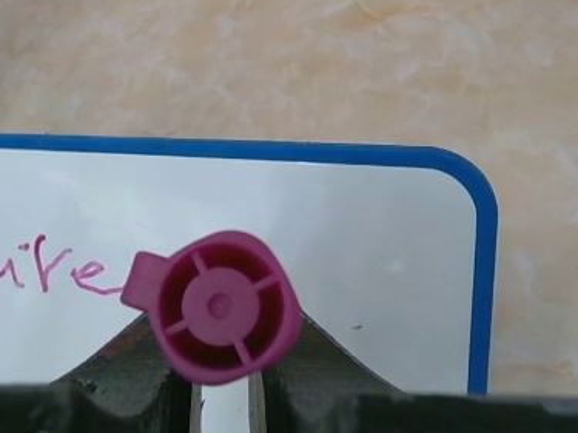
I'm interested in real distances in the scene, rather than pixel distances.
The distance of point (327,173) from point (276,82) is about 23.8 centimeters.
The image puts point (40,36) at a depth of 52.3 centimeters.
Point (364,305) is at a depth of 22.0 centimeters.
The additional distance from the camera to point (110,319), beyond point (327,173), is 4.4 centimeters.
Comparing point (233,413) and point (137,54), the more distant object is point (137,54).
